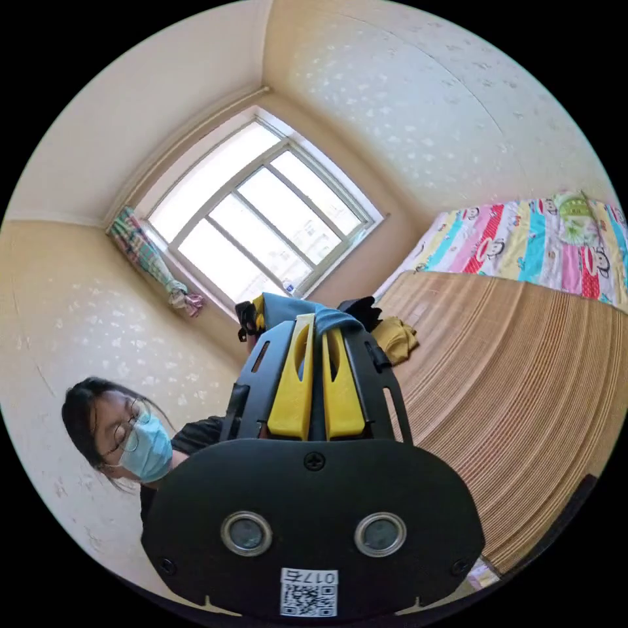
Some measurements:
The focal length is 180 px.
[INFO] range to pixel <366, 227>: 5.3 feet
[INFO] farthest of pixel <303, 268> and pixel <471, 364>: pixel <303, 268>
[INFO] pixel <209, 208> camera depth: 4.7 feet
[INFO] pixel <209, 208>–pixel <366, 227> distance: 5.1 feet
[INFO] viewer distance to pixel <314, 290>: 5.1 feet
